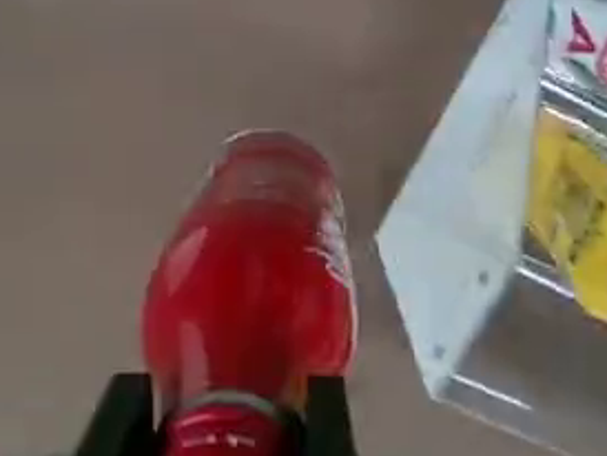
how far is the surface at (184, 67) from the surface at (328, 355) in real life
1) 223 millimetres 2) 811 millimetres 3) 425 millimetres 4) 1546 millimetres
3

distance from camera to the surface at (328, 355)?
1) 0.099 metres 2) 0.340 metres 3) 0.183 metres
3

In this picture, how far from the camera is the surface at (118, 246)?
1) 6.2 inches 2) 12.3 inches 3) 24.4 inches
3

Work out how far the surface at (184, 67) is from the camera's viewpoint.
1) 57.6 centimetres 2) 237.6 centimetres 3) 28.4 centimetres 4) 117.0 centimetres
1

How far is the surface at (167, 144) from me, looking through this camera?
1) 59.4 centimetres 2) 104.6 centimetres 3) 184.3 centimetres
1

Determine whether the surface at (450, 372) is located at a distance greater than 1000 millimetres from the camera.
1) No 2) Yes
1

